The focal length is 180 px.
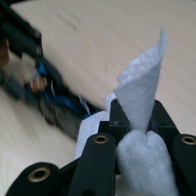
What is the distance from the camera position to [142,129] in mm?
80

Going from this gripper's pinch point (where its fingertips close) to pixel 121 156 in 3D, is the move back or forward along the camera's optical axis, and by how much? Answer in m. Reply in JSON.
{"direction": "back", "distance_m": 0.039}

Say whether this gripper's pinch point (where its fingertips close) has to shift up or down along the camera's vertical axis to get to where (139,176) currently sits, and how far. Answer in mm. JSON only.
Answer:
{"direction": "down", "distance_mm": 23}

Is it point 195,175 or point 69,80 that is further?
point 69,80

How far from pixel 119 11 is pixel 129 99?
403 mm

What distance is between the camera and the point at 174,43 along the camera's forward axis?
0.326 m

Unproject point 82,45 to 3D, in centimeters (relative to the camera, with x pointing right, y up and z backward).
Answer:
(-2.7, 9.9, -33.8)

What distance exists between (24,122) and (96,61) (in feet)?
0.482

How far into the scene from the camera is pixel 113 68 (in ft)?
0.953

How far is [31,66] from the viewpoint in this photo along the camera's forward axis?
0.306 meters

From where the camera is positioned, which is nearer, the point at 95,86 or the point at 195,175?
the point at 195,175

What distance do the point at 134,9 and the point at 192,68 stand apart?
23.8cm

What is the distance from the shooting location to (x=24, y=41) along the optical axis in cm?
20.8

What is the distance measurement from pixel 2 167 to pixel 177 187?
195 mm

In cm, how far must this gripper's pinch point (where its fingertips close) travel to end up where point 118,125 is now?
3.7

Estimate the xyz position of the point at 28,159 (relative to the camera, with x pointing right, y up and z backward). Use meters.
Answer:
(-0.074, -0.067, -0.202)

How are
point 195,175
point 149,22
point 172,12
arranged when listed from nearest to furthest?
1. point 195,175
2. point 149,22
3. point 172,12

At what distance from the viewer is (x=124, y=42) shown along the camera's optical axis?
0.336 meters

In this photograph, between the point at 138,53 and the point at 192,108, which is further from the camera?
the point at 138,53

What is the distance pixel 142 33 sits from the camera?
1.162 ft

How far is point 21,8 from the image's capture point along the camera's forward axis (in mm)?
457

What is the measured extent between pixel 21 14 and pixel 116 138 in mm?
459

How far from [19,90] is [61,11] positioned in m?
0.320

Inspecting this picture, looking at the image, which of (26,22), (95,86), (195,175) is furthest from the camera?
(95,86)

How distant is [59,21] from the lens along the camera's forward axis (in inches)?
15.95

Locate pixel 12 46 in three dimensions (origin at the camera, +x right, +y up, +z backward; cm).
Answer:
(-10.9, 6.6, -24.0)

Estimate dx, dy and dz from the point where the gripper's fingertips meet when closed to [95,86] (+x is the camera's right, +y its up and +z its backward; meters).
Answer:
(-0.023, 0.024, -0.156)
